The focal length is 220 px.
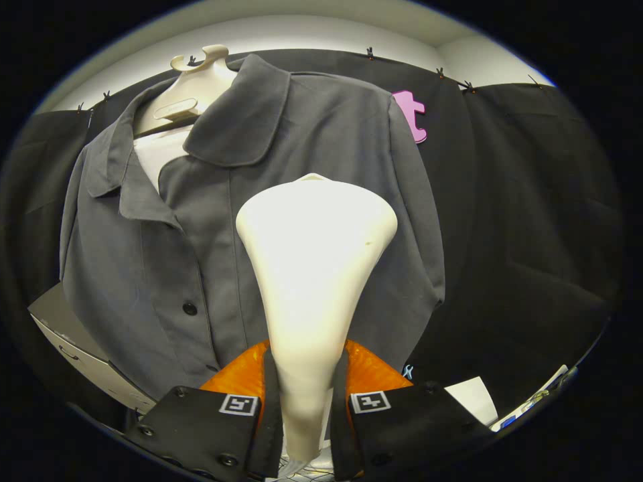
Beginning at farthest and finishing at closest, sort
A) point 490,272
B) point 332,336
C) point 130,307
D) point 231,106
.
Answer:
1. point 490,272
2. point 130,307
3. point 231,106
4. point 332,336

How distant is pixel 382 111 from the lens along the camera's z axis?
14.9 centimetres

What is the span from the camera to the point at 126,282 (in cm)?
15.4

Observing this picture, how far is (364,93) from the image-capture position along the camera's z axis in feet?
0.49

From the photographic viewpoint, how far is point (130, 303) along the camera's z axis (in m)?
0.16

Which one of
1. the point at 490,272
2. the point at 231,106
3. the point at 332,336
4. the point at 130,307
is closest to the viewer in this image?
the point at 332,336

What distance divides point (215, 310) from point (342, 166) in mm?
172

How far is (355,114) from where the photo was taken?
149 mm

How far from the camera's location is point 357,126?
0.491 ft

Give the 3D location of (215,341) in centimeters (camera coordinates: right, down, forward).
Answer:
(-10.1, 11.1, 17.3)

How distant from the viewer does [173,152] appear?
0.14 m

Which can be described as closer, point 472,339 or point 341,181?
point 341,181

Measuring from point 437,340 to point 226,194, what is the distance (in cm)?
123.5

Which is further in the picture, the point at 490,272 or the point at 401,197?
the point at 490,272

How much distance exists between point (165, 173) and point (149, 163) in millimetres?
29

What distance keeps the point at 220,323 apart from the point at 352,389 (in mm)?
144

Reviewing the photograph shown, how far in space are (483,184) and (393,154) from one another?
3.000 ft

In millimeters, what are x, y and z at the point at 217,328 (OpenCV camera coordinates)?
(-95, 92, 170)

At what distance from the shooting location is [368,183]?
15.3 cm

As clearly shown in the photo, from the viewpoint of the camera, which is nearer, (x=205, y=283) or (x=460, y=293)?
(x=205, y=283)

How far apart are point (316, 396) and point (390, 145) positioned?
0.648 feet

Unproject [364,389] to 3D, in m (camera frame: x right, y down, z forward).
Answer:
(0.020, 0.073, 0.073)

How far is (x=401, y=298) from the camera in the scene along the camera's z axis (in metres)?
0.16
